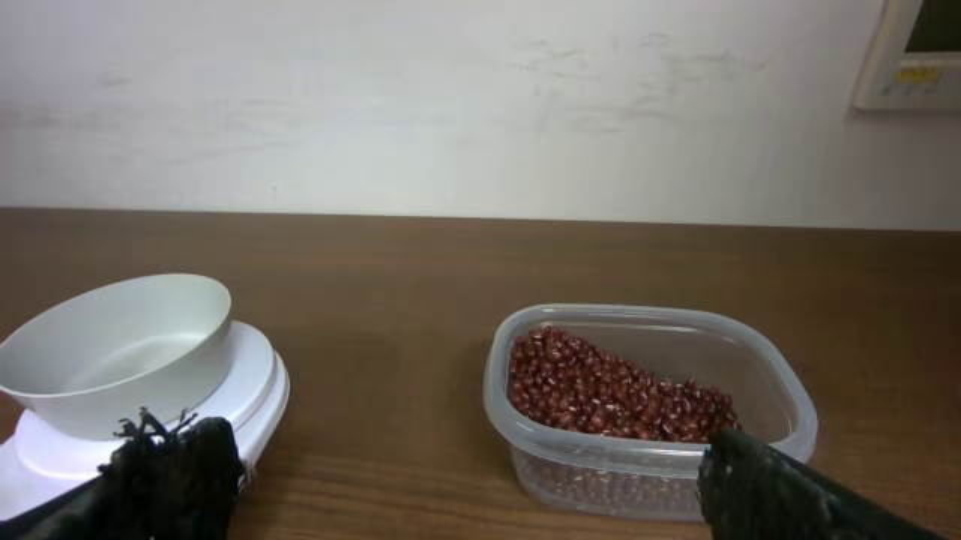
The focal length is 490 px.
which way to slide the bowl near (117, 353) so it lines up with the gripper, left or right in the photo? Answer in JSON.
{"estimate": "right"}

Which side of the scale near (51, 459) are the jaws on in the picture, left or right? Answer in JSON.
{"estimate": "right"}

In the camera frame, which vertical direction should the end effector take to move away from the scale near (51, 459): up or down? Answer in JSON.
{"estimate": "up"}

